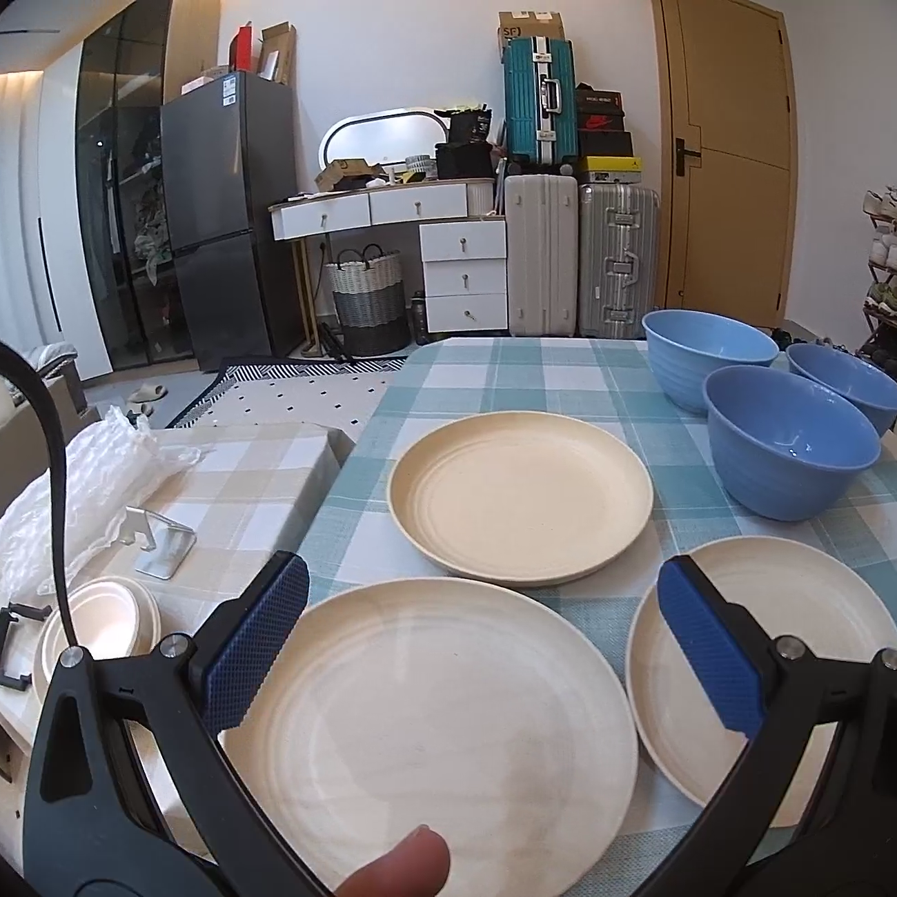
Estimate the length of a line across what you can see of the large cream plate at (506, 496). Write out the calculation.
Physical span: about 25.2 cm
Edge pixels: (390, 476), (648, 519)
Span in pixels = sqrt((648 - 390)^2 + (519 - 476)^2) = 262 px
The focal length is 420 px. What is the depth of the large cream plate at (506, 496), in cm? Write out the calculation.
Depth = focal length * physical span / span in pixels = 420 * 25.2 / 262 = 40.4 cm
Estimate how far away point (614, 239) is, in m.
2.24
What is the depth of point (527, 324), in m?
2.56
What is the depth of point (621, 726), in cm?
20.0
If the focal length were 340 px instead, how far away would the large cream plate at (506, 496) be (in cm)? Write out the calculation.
Depth = focal length * physical span / span in pixels = 340 * 25.2 / 262 = 32.7 cm
